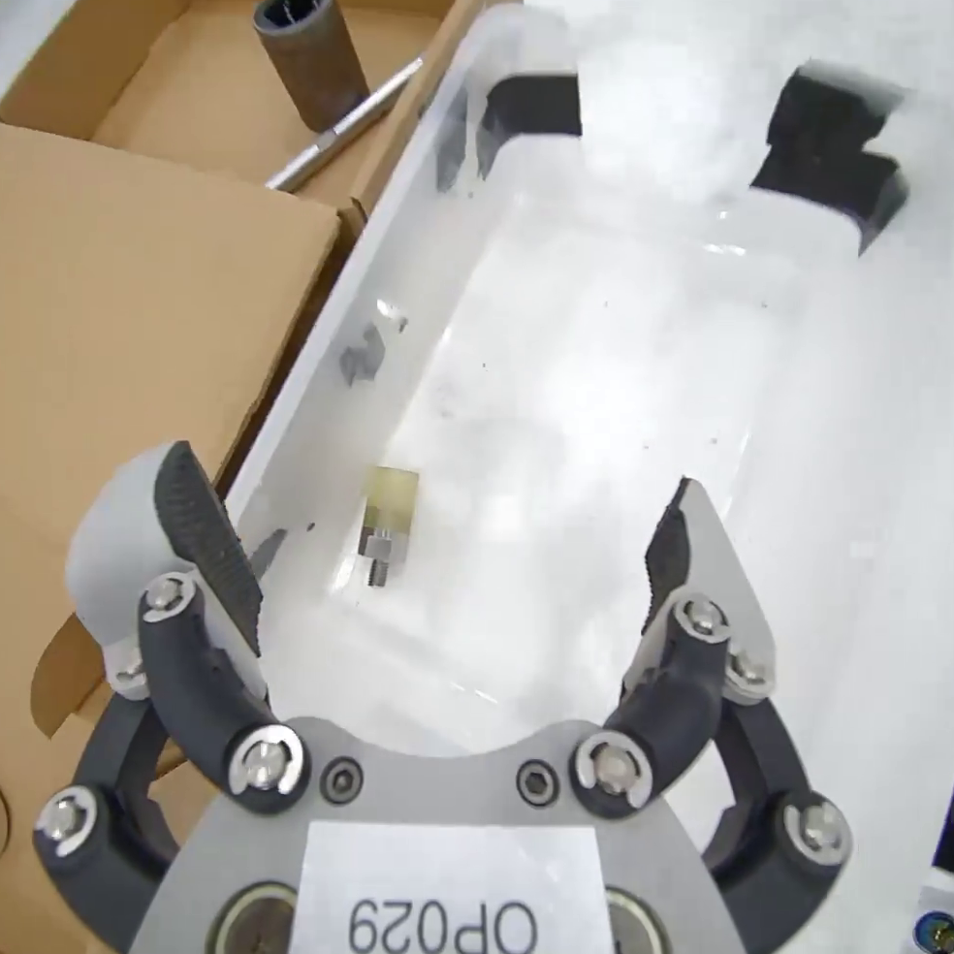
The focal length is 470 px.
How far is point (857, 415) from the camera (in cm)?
21.9
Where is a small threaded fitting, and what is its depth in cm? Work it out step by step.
Position in the image: (384, 523)
Opposite edges: (378, 585), (394, 468)
Size in pixels = √((394 - 378)² + (585 - 468)²) = 118 px
Actual size ≈ 5.8 cm
Depth = focal length × actual size / size in pixels = 470 × 5.8 / 118 = 23.1 cm
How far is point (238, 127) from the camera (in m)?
0.339
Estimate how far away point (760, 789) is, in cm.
6.8
